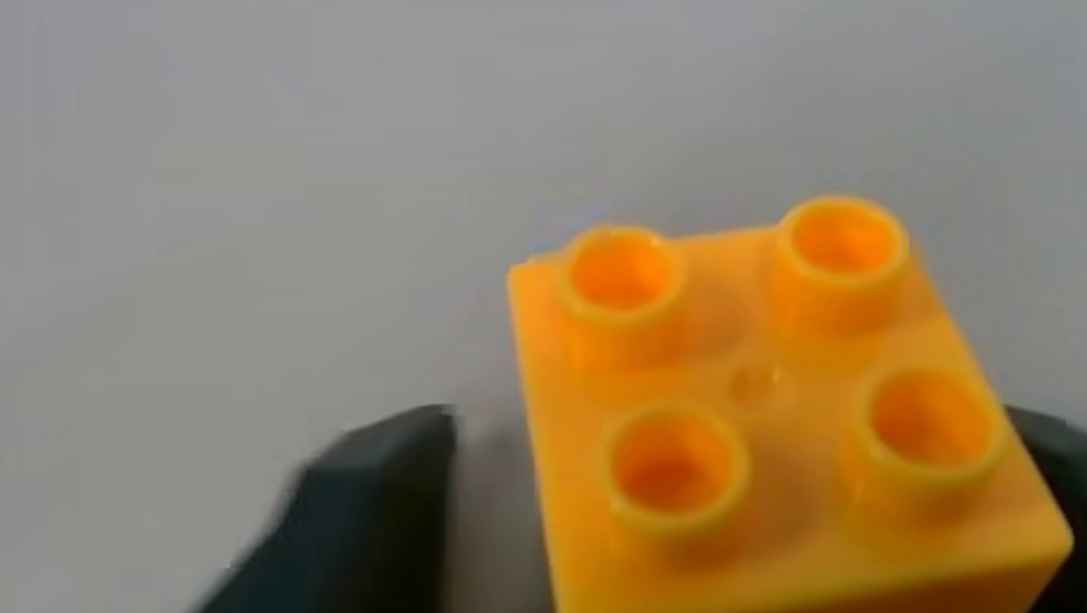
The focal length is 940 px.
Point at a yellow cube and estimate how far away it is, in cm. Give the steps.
Position in the image: (803, 521)
Edges: (546, 529), (1021, 448)
Size in pixels = √((1021 − 546)² + (529 − 448)²) = 482 px
True size ≈ 3.5 cm
Depth = focal length × true size / size in pixels = 940 × 3.5 / 482 = 6.8 cm
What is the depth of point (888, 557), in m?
0.063
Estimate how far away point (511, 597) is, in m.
0.091
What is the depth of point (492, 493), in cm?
9.8
